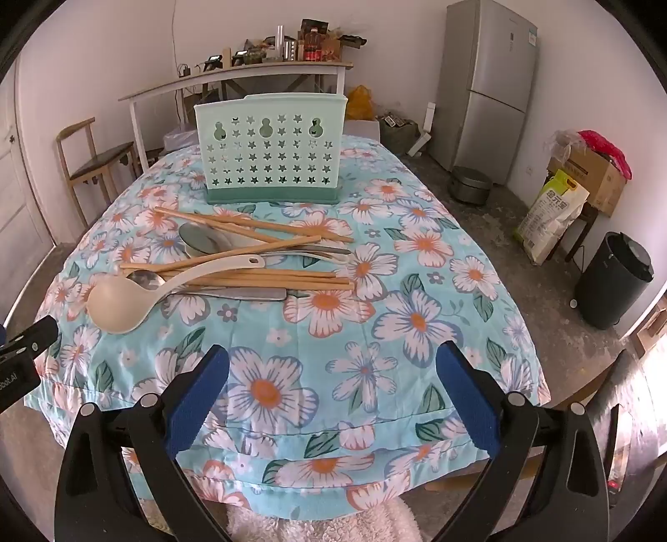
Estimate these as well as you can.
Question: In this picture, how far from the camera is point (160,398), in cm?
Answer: 6.3 centimeters

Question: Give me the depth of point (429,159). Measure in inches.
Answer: 81.3 inches

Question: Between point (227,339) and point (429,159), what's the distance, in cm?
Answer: 240.7 centimeters

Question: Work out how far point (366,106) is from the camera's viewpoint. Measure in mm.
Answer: 1718 millimeters

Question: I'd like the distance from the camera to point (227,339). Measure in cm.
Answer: 17.9 centimeters

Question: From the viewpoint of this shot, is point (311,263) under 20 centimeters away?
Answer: no

